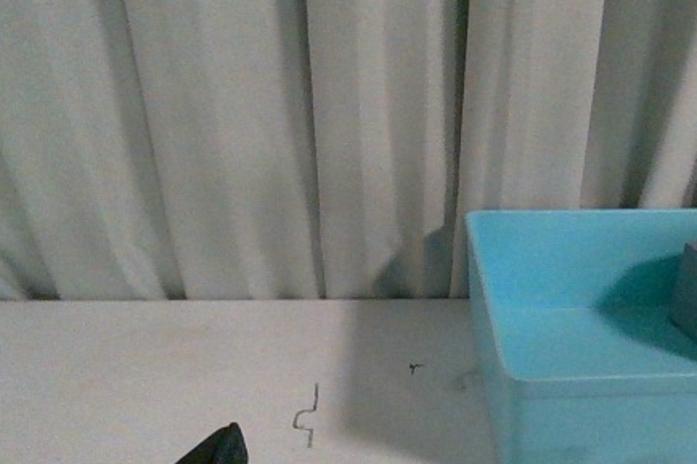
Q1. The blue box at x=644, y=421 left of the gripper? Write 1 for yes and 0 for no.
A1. 0

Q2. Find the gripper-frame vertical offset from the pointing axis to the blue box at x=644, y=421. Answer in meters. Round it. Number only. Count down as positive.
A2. 0.19

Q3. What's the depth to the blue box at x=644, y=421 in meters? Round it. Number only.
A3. 0.39

